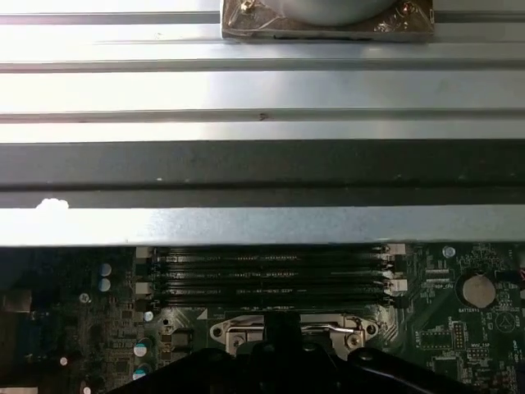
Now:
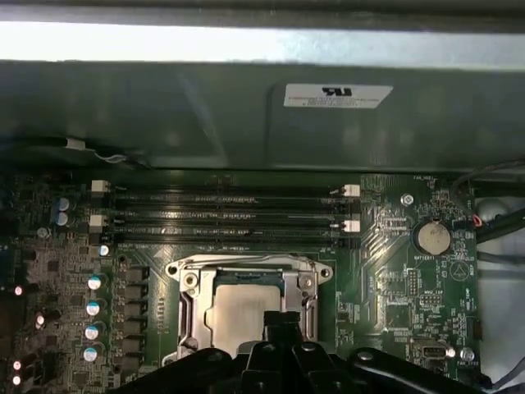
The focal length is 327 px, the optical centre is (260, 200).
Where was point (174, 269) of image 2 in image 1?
[218, 331]
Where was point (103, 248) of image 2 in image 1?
[148, 314]
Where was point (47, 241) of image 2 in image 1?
[88, 306]
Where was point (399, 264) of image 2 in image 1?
[444, 317]
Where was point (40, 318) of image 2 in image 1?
[86, 389]
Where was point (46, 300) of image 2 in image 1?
[90, 367]
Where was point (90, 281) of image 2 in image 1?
[136, 348]
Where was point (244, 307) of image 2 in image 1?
hidden
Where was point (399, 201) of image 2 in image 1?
[441, 253]
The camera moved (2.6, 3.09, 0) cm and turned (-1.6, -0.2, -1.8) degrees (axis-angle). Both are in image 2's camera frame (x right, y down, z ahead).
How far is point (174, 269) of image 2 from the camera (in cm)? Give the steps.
In image 1: (218, 331)
Lens distortion: small
Corrected for the turn = (218, 331) rotated by (1.6, 0.2, 1.8) degrees = (216, 319)
Disparity in y = 319 - 269 = 50 px
Pixels from centre = 319 - 200 = 119 px
Depth = (focal length * move down - pixels from centre * move ahead) / disparity = (327 * 3.09 - 119 * 0) / 50 = (1010.43 - 0) / 50 = 1010.43 / 50 = 20.2 cm
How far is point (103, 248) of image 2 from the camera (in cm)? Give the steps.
In image 1: (148, 314)
Lens distortion: small
Corrected for the turn = (148, 314) rotated by (1.6, 0.2, 1.8) degrees = (147, 300)
Disparity in y = 300 - 248 = 52 px
Pixels from centre = 300 - 200 = 100 px
Depth = (focal length * move down - pixels from centre * move ahead) / disparity = (327 * 3.09 - 100 * 0) / 52 = (1010.43 - 0) / 52 = 1010.43 / 52 = 19.4 cm
